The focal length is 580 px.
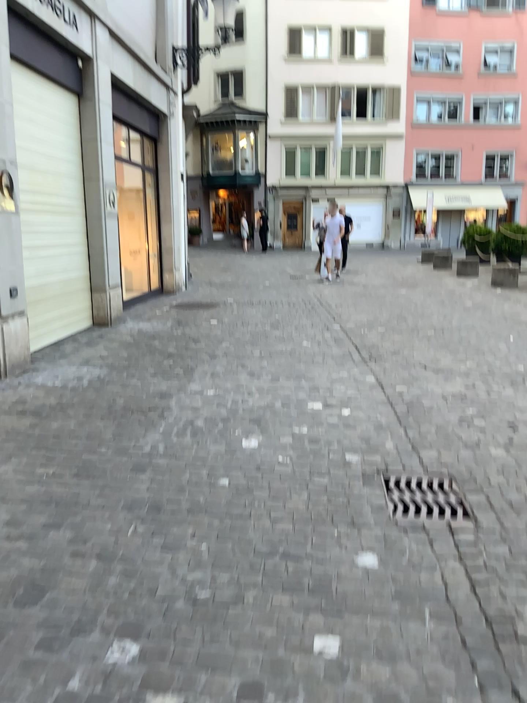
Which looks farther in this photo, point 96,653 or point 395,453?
point 395,453

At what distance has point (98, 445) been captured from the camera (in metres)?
3.46

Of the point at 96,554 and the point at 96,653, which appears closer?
the point at 96,653

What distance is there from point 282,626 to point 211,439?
5.86ft

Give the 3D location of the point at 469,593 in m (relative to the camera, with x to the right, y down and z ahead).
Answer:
(0.76, 0.91, 2.13)

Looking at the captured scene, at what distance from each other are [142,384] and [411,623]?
3.18 m

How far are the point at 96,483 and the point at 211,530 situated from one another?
2.47ft

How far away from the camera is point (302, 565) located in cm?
228

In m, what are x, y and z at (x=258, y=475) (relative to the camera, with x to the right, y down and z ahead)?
(-0.02, 0.71, 3.14)

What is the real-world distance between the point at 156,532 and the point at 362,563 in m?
0.87

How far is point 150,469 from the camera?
10.3ft

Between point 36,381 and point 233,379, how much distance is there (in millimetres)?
1602

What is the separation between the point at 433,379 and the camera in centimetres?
498

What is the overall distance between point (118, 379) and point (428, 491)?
279 cm

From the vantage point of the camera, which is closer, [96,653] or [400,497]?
[96,653]

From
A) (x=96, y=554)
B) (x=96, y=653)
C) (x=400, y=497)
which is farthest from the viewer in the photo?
(x=400, y=497)

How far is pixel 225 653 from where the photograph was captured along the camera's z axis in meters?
1.79

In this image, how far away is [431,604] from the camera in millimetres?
2064

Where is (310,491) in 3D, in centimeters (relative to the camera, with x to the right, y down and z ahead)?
(24, 75, 297)

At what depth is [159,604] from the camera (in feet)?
6.64

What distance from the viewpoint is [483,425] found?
392 cm

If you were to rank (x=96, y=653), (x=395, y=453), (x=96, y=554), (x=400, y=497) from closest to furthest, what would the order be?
(x=96, y=653), (x=96, y=554), (x=400, y=497), (x=395, y=453)

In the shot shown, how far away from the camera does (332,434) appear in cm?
379
